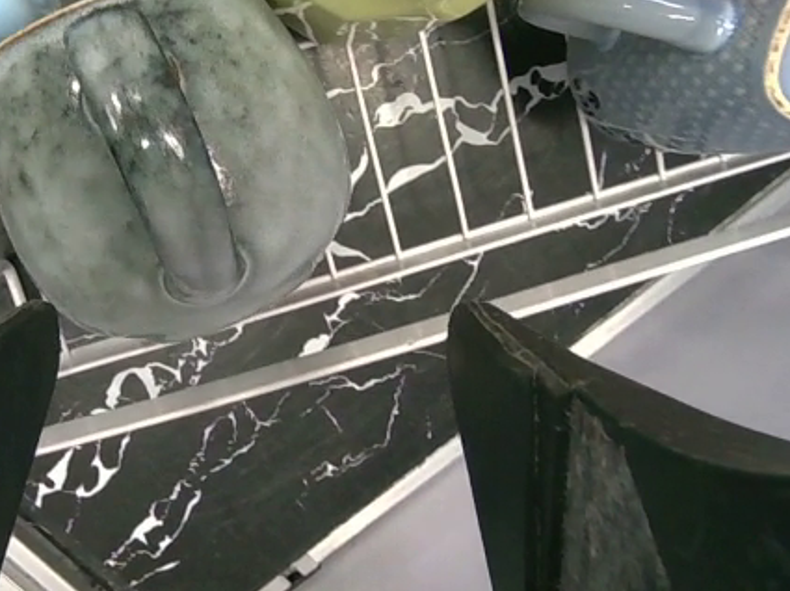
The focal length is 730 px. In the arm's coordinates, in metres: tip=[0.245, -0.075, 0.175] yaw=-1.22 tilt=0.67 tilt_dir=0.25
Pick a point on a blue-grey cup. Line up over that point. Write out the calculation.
Blue-grey cup: at (162, 131)
Spot straight below the gripper: (248, 280)
Offset right in the picture ≈ -0.018 m
Offset up in the picture ≈ 0.036 m
Picture right, in the arm's axes = (cos(yaw), sin(yaw)) = (cos(-1.22), sin(-1.22)) = (0.344, -0.939)
Picture up, in the arm's axes = (-sin(yaw), cos(yaw)) = (0.939, 0.344)
Move = offset right × picture right + offset up × picture up = -0.018 × (0.344, -0.939) + 0.036 × (0.939, 0.344) = (0.028, 0.029) m
Goal = tip + move = (0.245, -0.075) + (0.028, 0.029) = (0.273, -0.046) m
Distance to move = √(0.028² + 0.029²) = 0.040 m
Lined up already (within 0.02 m)? 0.040 ≥ 0.02, so no
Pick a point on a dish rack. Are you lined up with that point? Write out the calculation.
Dish rack: at (34, 586)
Spot straight below the gripper: (248, 280)
Offset right in the picture ≈ -0.098 m
Offset up in the picture ≈ -0.196 m
Picture right, in the arm's axes = (cos(yaw), sin(yaw)) = (cos(-1.22), sin(-1.22)) = (0.344, -0.939)
Picture up, in the arm's axes = (-sin(yaw), cos(yaw)) = (0.939, 0.344)
Move = offset right × picture right + offset up × picture up = -0.098 × (0.344, -0.939) + (-0.196) × (0.939, 0.344) = (-0.218, 0.025) m
Goal = tip + move = (0.245, -0.075) + (-0.218, 0.025) = (0.027, -0.050) m
Distance to move = √((-0.218)² + 0.025²) = 0.219 m
Lined up (within 0.02 m)? 0.219 ≥ 0.02, so no
